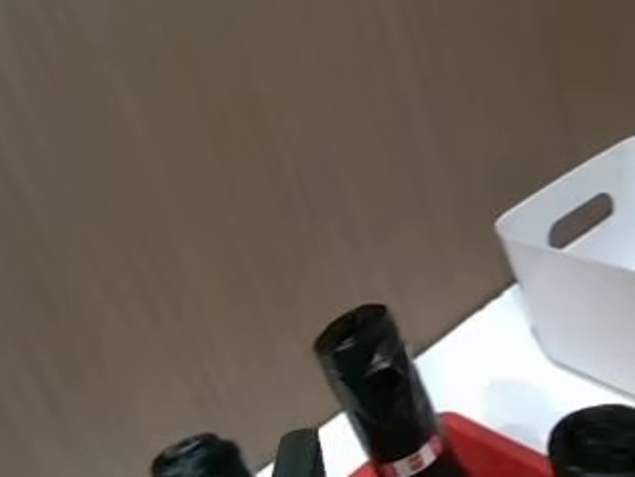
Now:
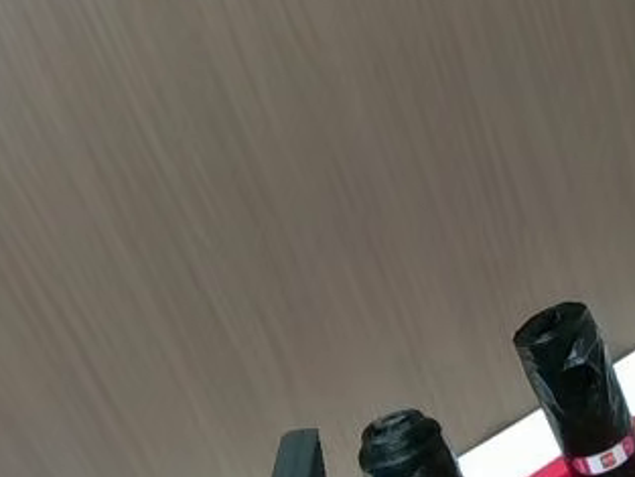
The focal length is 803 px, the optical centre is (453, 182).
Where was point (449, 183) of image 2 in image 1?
[236, 187]
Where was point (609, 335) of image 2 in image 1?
[408, 334]
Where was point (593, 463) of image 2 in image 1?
[401, 467]
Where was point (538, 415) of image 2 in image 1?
[340, 423]
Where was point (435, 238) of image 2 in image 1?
[223, 246]
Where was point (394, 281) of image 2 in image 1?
[179, 294]
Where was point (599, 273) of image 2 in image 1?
[395, 271]
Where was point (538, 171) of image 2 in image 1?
[330, 171]
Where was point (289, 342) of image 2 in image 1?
[59, 371]
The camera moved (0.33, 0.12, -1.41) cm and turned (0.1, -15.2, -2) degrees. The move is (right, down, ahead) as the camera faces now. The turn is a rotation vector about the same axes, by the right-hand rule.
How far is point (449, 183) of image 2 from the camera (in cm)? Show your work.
Match in image 1: (236, 187)
Lens distortion: small
Corrected for the turn = (236, 187) rotated by (-0.1, 15.2, 2) degrees = (454, 185)
Parallax in x = 454 - 449 = 5 px, too small to triangulate
Depth by eye ~ 57.9 cm
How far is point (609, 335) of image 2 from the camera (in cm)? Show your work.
Match in image 1: (408, 334)
Lens distortion: small
Corrected for the turn = (408, 334) rotated by (-0.1, 15.2, 2) degrees = (618, 341)
Parallax in x = 618 - 609 = 9 px, too small to triangulate
Depth by eye ~ 65.9 cm
